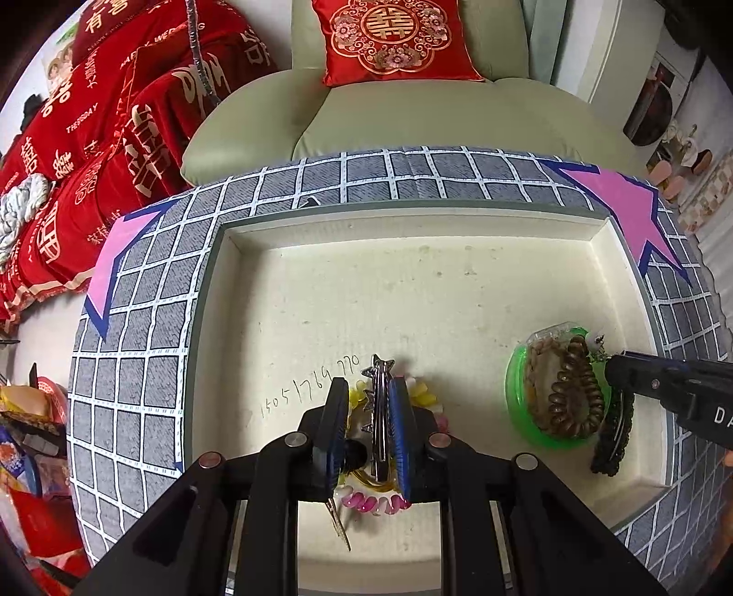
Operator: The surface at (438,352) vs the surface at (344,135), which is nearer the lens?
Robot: the surface at (438,352)
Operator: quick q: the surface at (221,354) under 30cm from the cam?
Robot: yes
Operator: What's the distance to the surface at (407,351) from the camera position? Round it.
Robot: about 15cm
